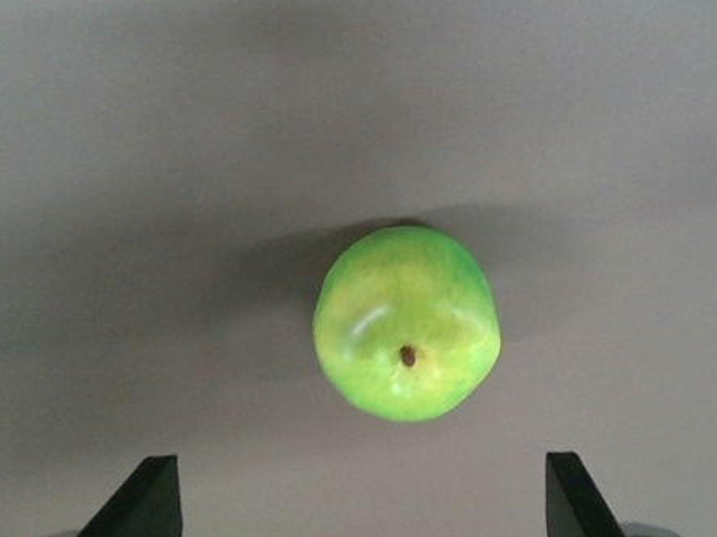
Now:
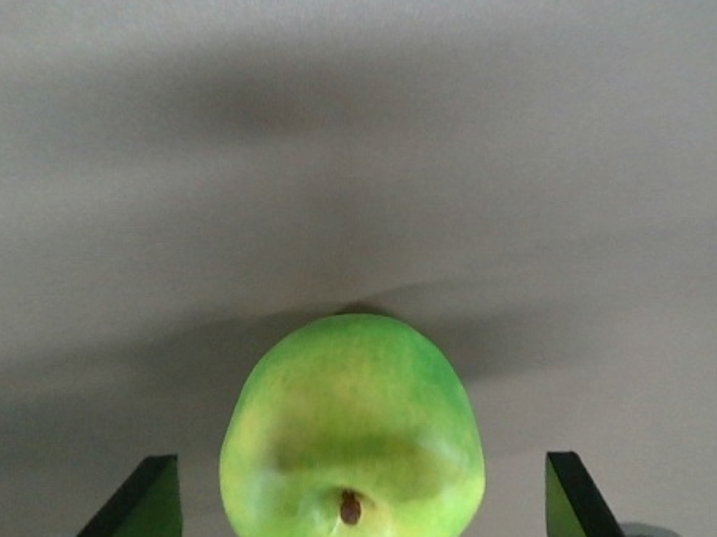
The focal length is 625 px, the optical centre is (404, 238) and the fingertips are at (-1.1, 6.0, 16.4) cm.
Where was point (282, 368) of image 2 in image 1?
[360, 260]
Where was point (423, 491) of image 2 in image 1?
[459, 344]
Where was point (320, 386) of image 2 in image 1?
[390, 271]
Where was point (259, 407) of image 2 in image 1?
[346, 286]
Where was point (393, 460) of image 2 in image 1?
[440, 321]
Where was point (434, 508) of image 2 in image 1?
[466, 358]
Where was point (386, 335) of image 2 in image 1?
[433, 239]
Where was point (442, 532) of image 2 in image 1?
[471, 374]
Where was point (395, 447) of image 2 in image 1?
[441, 313]
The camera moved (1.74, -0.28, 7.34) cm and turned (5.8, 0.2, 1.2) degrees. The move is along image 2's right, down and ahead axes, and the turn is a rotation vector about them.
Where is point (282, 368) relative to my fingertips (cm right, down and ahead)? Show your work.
In image 1: (360, 260)
Lens distortion: small
Corrected for the turn = (360, 260) rotated by (-5.8, -0.2, -1.2) degrees = (359, 325)
Shift in x = 359 - 282 = 77 px
Pixels from centre = 359 - 404 = -45 px
Depth = (focal length * move right - pixels from centre * move ahead) / shift = (625 * 1.74 - (-45) * 7.34) / 77 = (1087.5 - (-330.3)) / 77 = 1417.8 / 77 = 18.4 cm
Right of the camera = (x - centre x) * depth / focal length = (282 - 404) * 18.4 / 625 = -3.6 cm
Down from the camera = (y - centre y) * depth / focal length = (368 - 238) * 18.4 / 625 = 3.8 cm
Offset = (right, down, depth) - fingertips = (-3.6, 3.8, 18.4) - (-1.1, 6.0, 16.4) = (-2.5, -2.2, 2.0) cm
Between the fingers? no
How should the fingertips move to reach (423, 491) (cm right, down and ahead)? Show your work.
In image 1: (459, 344)
Lens distortion: small
Corrected for the turn = (459, 344) rotated by (-5.8, -0.2, -1.2) degrees = (461, 409)
Shift in y = 409 - 491 = -82 px
Pixels from centre = 409 - 238 = 171 px
Depth = (focal length * move down - pixels from centre * move ahead) / shift = (625 * (-0.28) - 171 * 7.34) / (-82) = (-175 - 1255.14) / (-82) = -1430.14 / (-82) = 17.4 cm
Right of the camera = (x - centre x) * depth / focal length = (423 - 404) * 17.4 / 625 = 0.5 cm
Down from the camera = (y - centre y) * depth / focal length = (491 - 238) * 17.4 / 625 = 7.0 cm
Offset = (right, down, depth) - fingertips = (0.5, 7.0, 17.4) - (-1.1, 6.0, 16.4) = (1.6, 1.0, 1.0) cm
Between the fingers? maybe
